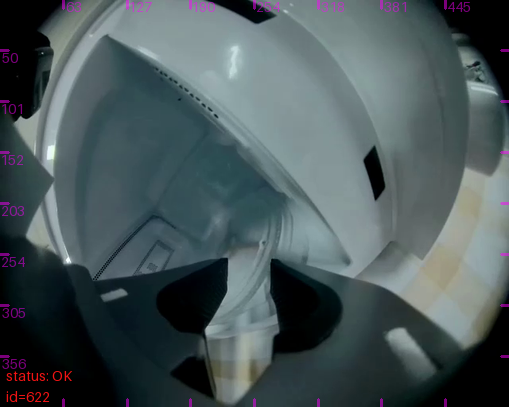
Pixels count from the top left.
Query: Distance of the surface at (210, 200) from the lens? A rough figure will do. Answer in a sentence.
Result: Its depth is about 31 cm.
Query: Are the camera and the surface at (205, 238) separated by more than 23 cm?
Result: yes
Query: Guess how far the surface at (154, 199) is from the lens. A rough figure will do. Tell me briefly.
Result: About 25 cm.
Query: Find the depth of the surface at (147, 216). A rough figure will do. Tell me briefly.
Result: Estimated at 25 cm.
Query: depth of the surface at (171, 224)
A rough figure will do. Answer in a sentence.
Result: Its depth is about 31 cm.
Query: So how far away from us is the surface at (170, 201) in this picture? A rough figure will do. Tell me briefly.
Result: Maybe 28 cm.
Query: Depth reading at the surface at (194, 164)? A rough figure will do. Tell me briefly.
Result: Around 25 cm.
